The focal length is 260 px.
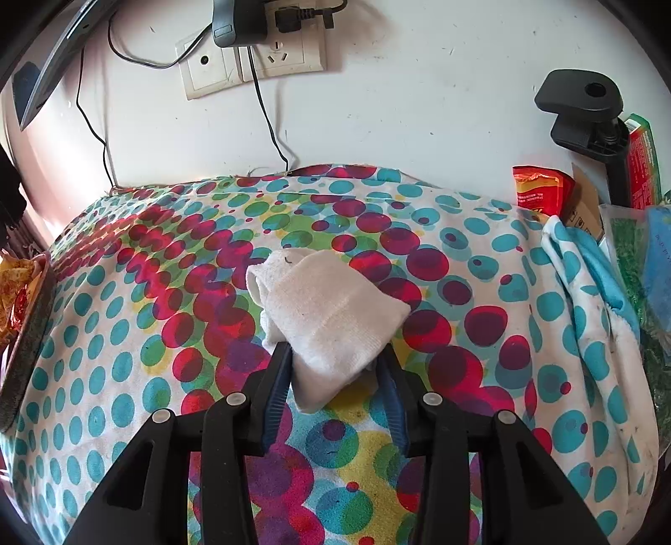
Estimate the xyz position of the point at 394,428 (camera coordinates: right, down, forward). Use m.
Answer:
(0.020, 0.049, 0.077)

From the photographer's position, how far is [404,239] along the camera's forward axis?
18.6cm

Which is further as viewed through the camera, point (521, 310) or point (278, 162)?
point (278, 162)

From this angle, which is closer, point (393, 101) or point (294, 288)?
point (294, 288)

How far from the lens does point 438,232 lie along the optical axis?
0.189 metres

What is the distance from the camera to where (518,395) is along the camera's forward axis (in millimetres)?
94

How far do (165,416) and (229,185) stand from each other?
0.272 metres

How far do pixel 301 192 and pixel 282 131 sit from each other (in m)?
0.076

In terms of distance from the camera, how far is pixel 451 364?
0.122 meters

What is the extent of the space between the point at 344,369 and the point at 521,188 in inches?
9.88

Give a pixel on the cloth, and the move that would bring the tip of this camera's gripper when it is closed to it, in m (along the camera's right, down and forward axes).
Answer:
[125, 335], offset (-0.164, 0.003, 0.020)

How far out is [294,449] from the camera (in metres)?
0.102

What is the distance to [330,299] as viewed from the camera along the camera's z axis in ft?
0.336

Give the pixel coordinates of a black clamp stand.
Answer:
(587,117)

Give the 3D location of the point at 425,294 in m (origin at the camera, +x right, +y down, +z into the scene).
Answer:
(0.056, 0.006, 0.153)

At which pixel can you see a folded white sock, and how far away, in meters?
(323, 315), 0.100 meters

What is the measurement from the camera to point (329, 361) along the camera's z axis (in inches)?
3.76

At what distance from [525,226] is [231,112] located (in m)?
0.323

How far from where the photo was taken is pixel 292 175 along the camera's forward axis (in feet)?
0.898

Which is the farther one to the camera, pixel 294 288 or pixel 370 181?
pixel 370 181
